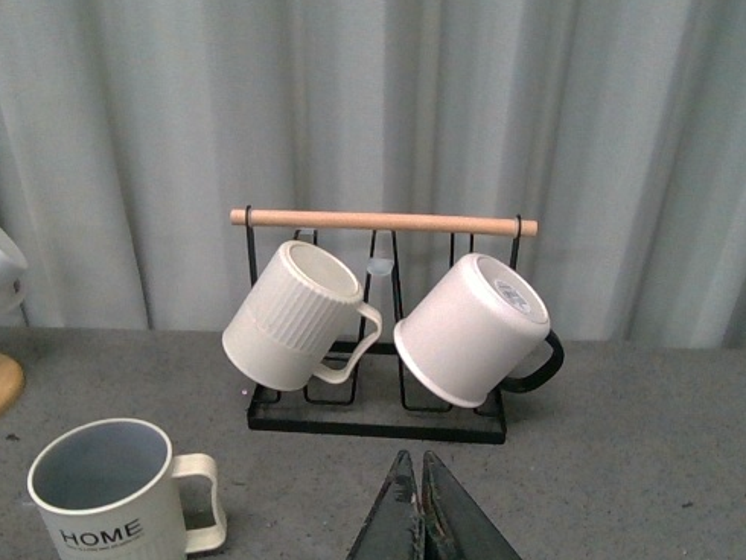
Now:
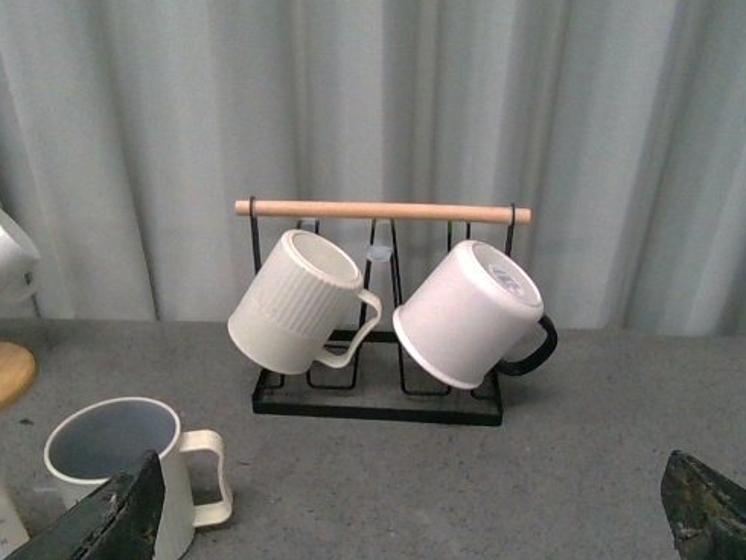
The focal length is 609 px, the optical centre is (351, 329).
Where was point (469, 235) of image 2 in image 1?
[473, 245]
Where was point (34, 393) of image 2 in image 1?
[21, 406]
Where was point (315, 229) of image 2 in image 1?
[313, 238]
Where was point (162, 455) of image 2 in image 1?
[152, 482]
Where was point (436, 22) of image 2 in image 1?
[439, 25]
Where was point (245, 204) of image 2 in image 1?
[241, 214]
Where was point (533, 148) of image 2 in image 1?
[538, 156]
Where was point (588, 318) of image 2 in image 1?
[592, 330]
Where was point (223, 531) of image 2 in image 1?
[216, 557]
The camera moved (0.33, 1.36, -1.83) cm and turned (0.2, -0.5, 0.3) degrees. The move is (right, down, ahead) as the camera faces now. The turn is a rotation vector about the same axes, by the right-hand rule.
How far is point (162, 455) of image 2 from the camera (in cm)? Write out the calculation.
Match in image 1: (152, 482)
Lens distortion: small
With the camera's turn undone = (152, 482) rotated by (-0.2, 0.5, -0.3) degrees = (158, 485)
Parallax in y = 485 - 455 = 30 px
Pixels from centre = 485 - 329 = 156 px
Depth = (focal length * move down - pixels from centre * move ahead) / parallax = (609 * 1.36 - 156 * (-1.83)) / 30 = (828.24 - (-285.48)) / 30 = 1113.72 / 30 = 37.1 cm
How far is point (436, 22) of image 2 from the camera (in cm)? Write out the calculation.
Match in image 1: (439, 25)
Lens distortion: small
With the camera's turn undone = (439, 25) rotated by (-0.2, 0.5, -0.3) degrees = (443, 27)
Parallax in x = 443 - 436 = 7 px, too small to triangulate
Depth by eye ≈ 56.7 cm
